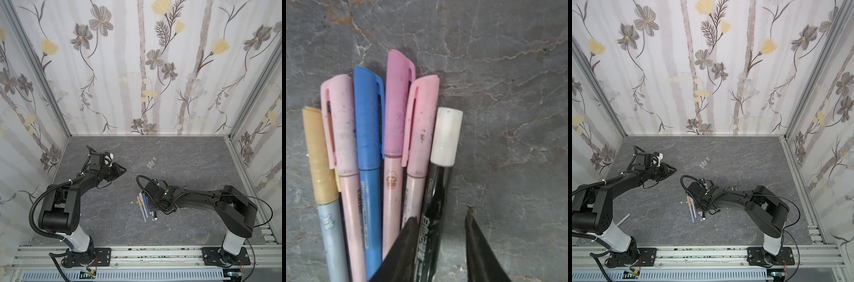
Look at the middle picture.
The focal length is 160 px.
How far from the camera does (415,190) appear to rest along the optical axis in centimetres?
10.1

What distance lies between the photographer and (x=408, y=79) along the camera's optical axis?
0.322 ft

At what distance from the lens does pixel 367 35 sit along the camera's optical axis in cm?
10.4

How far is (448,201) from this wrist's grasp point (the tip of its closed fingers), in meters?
0.019

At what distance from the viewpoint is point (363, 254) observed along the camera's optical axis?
0.371 feet

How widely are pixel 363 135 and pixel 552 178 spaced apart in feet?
0.405

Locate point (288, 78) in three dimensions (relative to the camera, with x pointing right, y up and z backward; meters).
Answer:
(-0.093, 0.040, -0.115)

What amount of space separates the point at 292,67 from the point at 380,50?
6.1 cm

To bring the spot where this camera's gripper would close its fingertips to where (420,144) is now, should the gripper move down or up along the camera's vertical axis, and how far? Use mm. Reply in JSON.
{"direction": "up", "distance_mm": 45}

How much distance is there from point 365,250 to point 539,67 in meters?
0.158

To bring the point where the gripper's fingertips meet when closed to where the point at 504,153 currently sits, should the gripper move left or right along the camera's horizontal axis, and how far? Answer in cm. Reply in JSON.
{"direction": "right", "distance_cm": 4.4}

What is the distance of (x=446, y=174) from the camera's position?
96mm

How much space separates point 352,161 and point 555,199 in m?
0.133

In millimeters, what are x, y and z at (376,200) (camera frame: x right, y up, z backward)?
(-32, -36, -107)

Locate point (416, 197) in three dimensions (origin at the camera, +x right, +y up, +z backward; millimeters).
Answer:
(-6, -33, -102)

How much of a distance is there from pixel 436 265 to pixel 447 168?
0.065m

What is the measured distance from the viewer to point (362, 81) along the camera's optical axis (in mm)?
97

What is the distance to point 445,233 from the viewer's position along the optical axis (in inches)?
4.47

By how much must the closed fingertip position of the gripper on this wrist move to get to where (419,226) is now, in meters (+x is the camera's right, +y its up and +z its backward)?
(-0.011, -0.004, -0.008)

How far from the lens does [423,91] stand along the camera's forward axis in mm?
92

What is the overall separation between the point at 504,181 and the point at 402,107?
0.080m

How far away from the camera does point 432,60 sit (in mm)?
101
